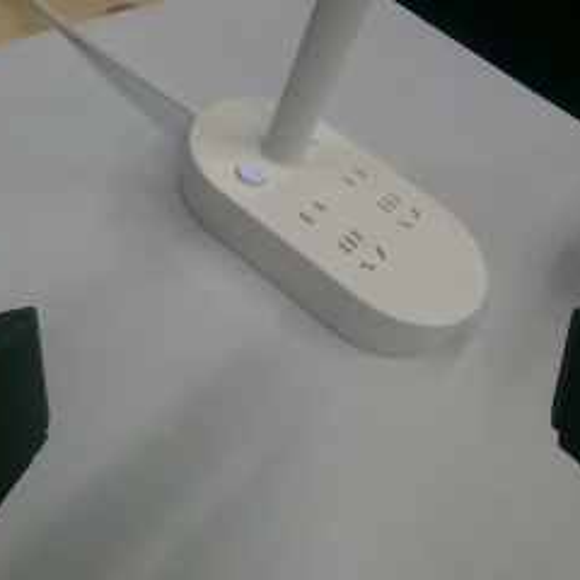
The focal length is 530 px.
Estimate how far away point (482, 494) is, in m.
0.234
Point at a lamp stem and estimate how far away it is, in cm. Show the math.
Pixel: (320, 73)
Opposite edges: (292, 67), (332, 85)
Apparent size = √((332 − 292)² + (85 − 67)²) = 44 px
Actual size ≈ 2.0 cm
Distance = focal length × actual size ÷ apparent size = 530 × 2.0 ÷ 44 = 24.1 cm
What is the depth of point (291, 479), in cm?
21.4
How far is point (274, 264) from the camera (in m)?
0.260
